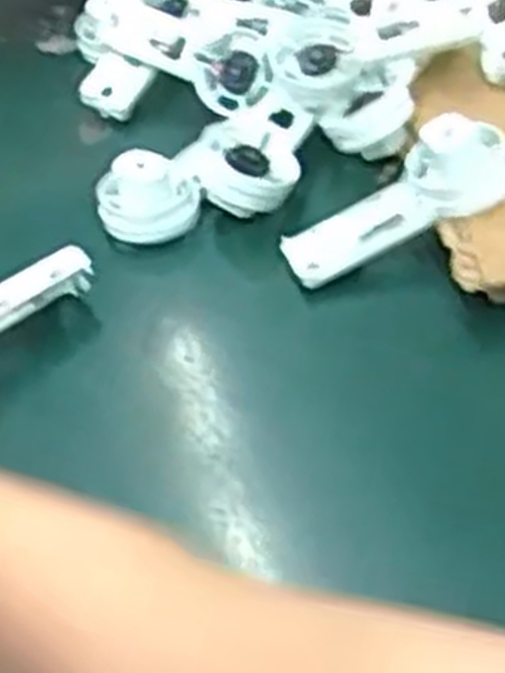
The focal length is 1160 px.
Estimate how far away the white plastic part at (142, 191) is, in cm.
47.4
